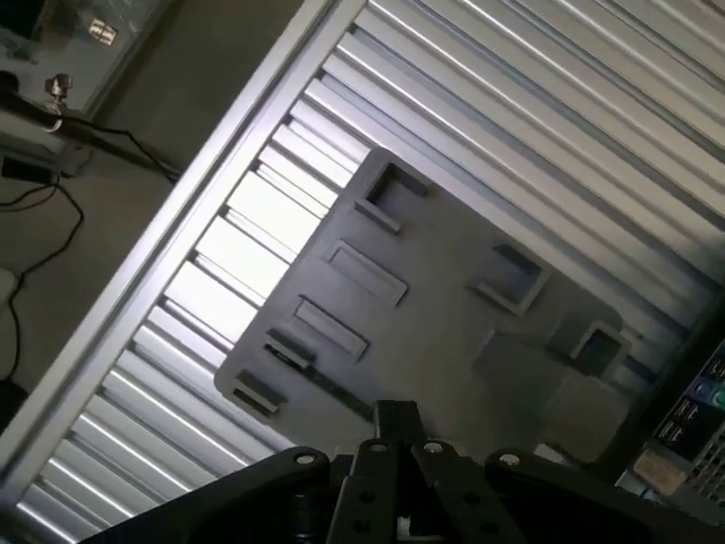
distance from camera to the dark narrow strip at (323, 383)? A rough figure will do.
30 cm
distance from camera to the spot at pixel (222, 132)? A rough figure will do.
32 cm
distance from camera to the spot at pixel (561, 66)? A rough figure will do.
32 cm
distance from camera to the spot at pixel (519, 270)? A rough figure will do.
31 cm
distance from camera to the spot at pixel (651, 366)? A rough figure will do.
32 cm
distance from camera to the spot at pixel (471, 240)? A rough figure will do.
31 cm
